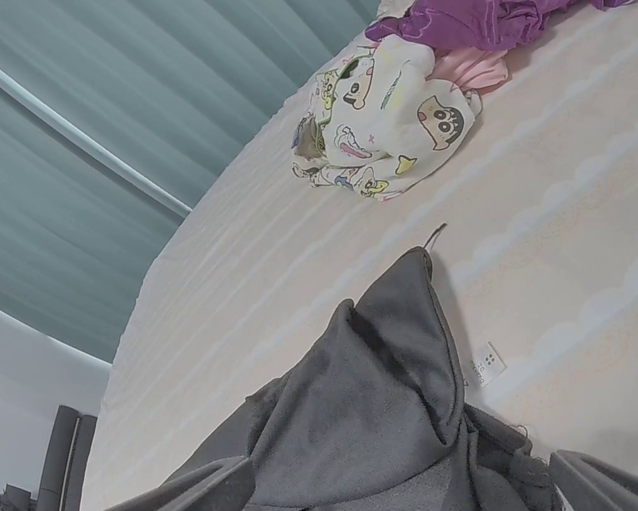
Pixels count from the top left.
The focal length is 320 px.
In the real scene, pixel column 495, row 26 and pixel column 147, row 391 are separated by 78.7 cm, point to point.
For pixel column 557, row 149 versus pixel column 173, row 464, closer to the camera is pixel column 557, row 149.
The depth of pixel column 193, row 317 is 57.5 cm.
